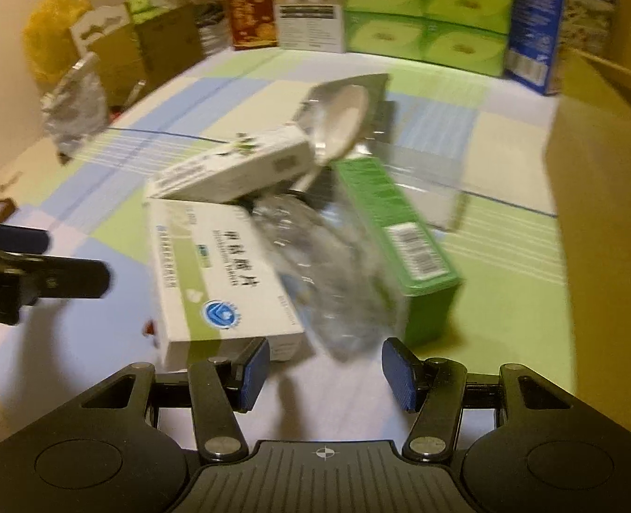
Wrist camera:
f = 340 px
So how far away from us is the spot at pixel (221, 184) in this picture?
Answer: 23.2 cm.
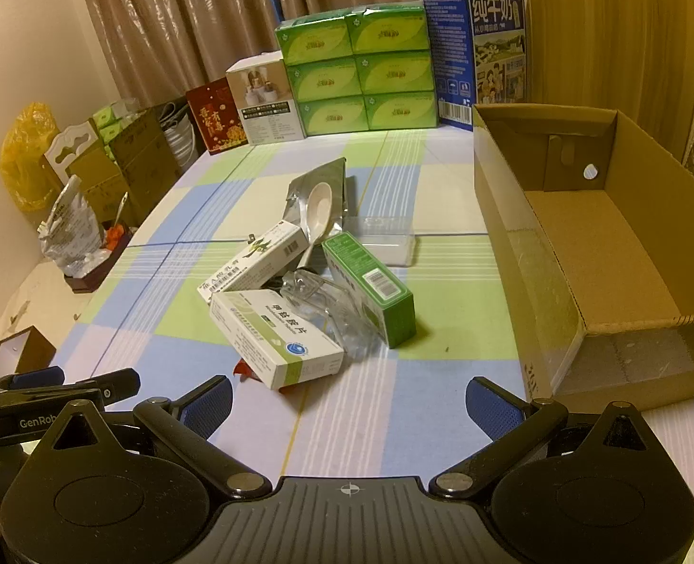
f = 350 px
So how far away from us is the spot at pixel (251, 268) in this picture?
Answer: 35.5 cm.
